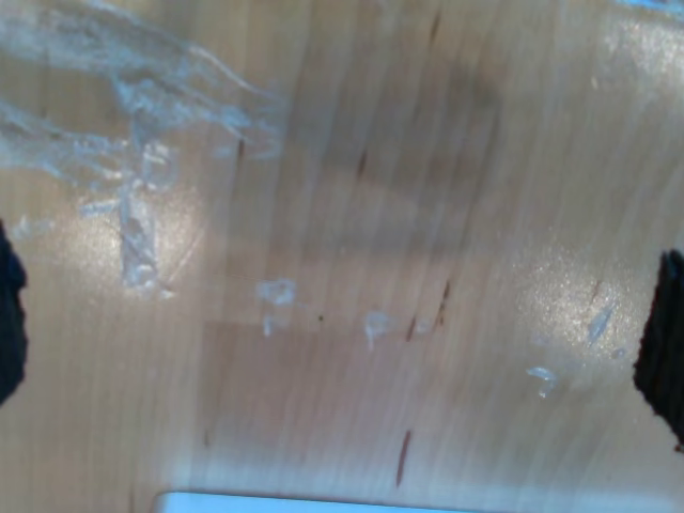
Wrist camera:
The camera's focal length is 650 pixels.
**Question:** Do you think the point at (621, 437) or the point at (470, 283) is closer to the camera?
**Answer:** the point at (470, 283)

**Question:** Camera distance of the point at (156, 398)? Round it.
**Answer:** 13 cm

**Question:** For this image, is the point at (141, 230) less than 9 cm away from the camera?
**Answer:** no

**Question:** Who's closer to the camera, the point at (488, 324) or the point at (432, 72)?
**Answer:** the point at (432, 72)

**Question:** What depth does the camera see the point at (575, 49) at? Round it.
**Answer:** 10 cm

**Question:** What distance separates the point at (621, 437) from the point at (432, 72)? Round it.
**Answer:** 9 cm

